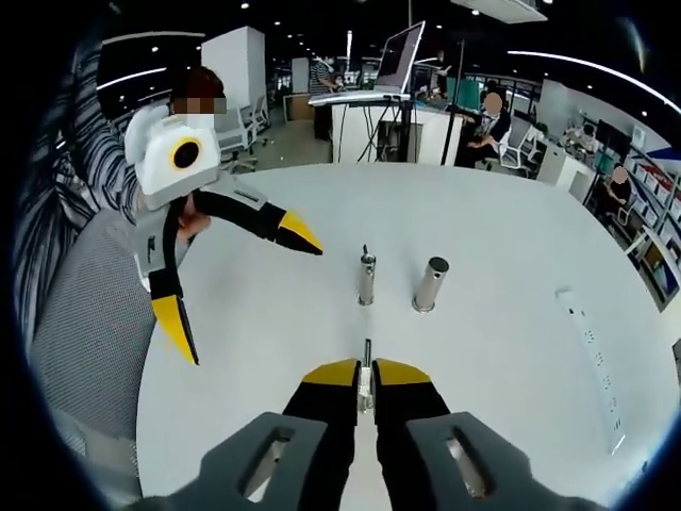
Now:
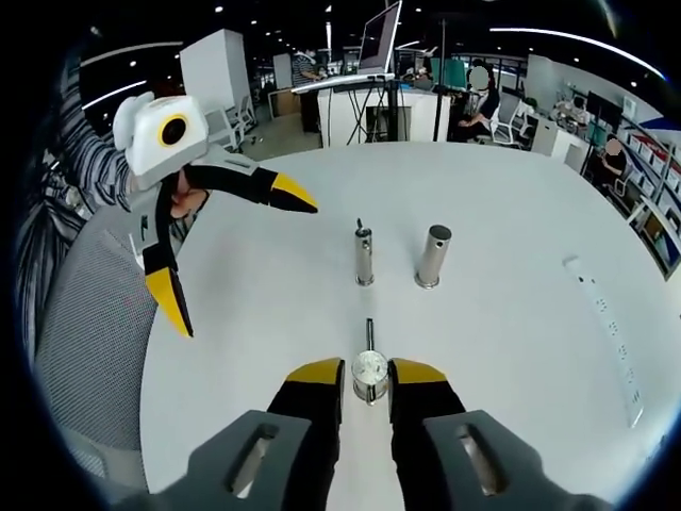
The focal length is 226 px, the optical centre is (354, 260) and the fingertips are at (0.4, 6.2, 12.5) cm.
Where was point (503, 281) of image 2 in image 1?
[497, 310]
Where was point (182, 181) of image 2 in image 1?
[189, 203]
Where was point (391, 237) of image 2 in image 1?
[392, 261]
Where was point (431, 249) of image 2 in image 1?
[429, 279]
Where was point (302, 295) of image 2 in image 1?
[306, 310]
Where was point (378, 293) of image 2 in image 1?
[377, 314]
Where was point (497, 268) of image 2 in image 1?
[491, 298]
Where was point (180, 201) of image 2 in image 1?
[186, 225]
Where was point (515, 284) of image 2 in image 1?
[508, 313]
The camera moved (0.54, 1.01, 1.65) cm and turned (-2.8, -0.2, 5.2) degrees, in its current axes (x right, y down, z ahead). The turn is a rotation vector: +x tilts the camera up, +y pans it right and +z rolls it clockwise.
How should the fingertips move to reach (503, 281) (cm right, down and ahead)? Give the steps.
Match in image 1: (497, 310)
Lens distortion: too large to triangulate
Estimated depth ≈ 21.1 cm
Right of the camera ≈ 16.6 cm
Down from the camera ≈ 2.4 cm
Offset = (right, down, depth) - fingertips = (16.6, 2.4, 21.1) - (0.4, 6.2, 12.5) = (16.2, -3.8, 8.6) cm
Would closing now pinch that exact spot? no
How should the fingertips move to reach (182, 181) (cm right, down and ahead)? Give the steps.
Match in image 1: (189, 203)
Lens distortion: too large to triangulate
Estimated depth ≈ 15.8 cm
Right of the camera ≈ -16.4 cm
Down from the camera ≈ -7.5 cm
Offset = (right, down, depth) - fingertips = (-16.4, -7.5, 15.8) - (0.4, 6.2, 12.5) = (-16.8, -13.7, 3.3) cm
Would closing now pinch that exact spot? no
